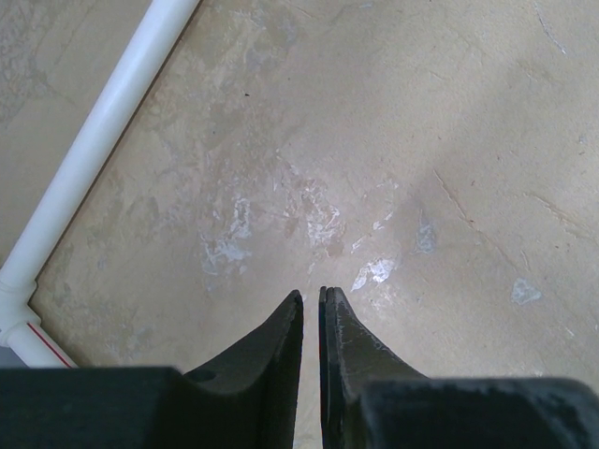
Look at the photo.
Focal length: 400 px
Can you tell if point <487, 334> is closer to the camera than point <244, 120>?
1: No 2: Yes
2
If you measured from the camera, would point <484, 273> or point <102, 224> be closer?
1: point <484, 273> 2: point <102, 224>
1
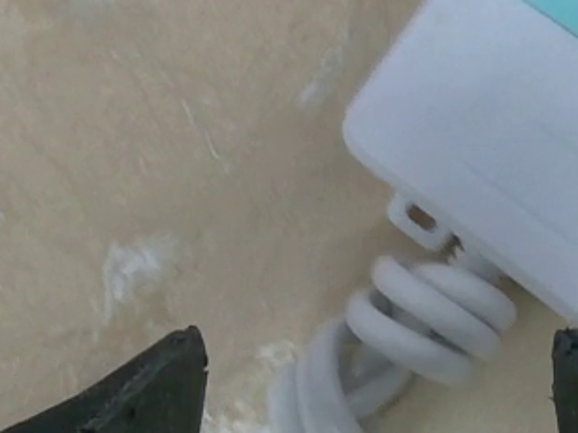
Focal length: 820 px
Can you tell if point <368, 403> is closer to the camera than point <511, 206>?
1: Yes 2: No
2
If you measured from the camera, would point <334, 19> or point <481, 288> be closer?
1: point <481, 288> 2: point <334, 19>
1
